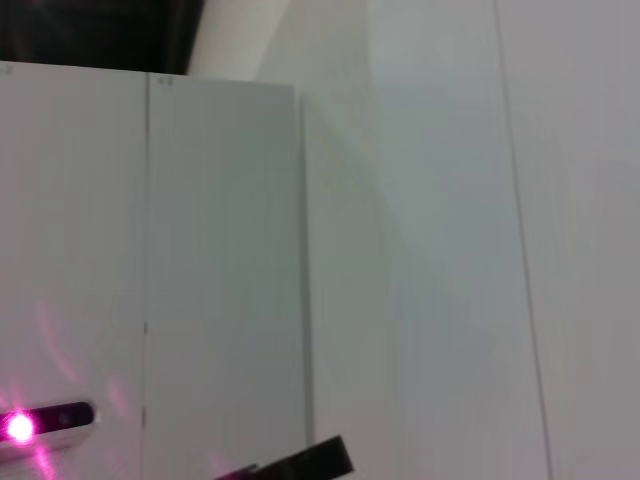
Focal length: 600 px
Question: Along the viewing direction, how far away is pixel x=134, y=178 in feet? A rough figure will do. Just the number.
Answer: 4

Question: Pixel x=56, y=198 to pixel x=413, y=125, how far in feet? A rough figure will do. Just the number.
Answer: 3

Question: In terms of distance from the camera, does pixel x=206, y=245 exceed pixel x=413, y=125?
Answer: yep

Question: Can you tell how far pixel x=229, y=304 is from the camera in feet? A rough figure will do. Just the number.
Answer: 4

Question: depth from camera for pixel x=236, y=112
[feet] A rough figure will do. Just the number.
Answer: 5

